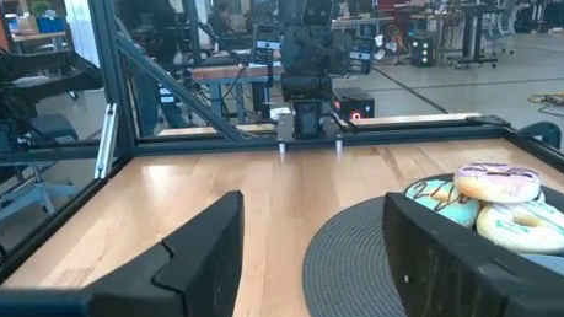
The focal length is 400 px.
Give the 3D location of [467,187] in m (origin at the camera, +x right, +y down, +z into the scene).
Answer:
(0.204, 0.032, 0.445)

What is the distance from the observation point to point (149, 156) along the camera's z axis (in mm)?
761

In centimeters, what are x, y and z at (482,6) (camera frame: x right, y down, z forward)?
(195.9, -148.5, 391.4)

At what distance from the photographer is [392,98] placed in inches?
126.98

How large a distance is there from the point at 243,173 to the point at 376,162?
220 millimetres

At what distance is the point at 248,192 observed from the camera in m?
0.592

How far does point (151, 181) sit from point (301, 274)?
344 mm

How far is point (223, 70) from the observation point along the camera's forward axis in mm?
1797

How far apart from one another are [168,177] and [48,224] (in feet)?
0.646

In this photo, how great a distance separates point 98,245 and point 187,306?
0.462m

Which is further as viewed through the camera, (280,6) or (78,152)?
(78,152)

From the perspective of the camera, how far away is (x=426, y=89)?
136.86 inches

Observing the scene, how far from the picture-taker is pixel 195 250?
0.239 ft

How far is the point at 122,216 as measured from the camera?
53.6cm

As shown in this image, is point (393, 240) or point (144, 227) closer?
point (393, 240)

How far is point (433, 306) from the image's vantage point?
79mm

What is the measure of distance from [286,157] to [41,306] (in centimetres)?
68.1

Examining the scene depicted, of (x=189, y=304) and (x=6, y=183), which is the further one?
(x=6, y=183)

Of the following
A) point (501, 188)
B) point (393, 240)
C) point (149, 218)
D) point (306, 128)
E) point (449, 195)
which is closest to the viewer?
point (393, 240)

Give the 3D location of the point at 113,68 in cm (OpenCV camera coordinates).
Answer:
(-30.3, -16.2, 70.4)

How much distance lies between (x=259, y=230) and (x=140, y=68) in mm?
462

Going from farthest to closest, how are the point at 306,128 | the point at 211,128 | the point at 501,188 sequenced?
the point at 211,128 > the point at 306,128 > the point at 501,188

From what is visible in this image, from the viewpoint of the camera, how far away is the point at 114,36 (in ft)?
2.273
